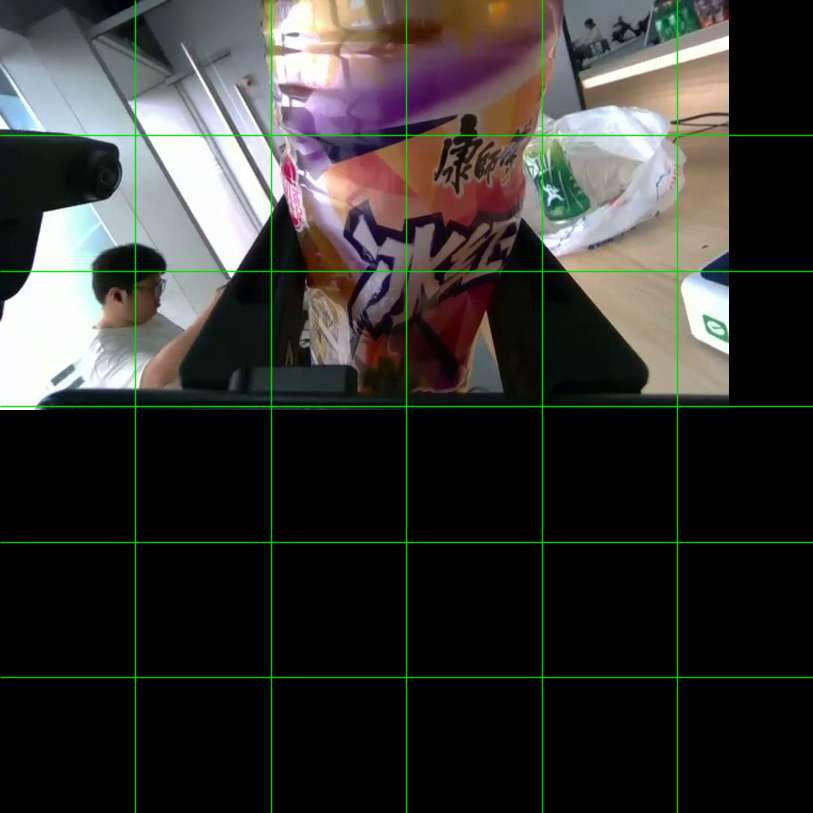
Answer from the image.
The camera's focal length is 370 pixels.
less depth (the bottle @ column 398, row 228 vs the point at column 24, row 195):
the bottle @ column 398, row 228
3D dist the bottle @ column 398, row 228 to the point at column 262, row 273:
3.7 cm
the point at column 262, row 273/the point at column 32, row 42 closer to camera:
the point at column 262, row 273
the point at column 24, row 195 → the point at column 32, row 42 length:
266.9 cm
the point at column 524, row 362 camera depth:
7.9 cm
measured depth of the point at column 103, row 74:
212.7 cm
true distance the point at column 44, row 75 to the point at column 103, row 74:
28.9 cm
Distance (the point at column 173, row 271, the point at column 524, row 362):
250.7 cm
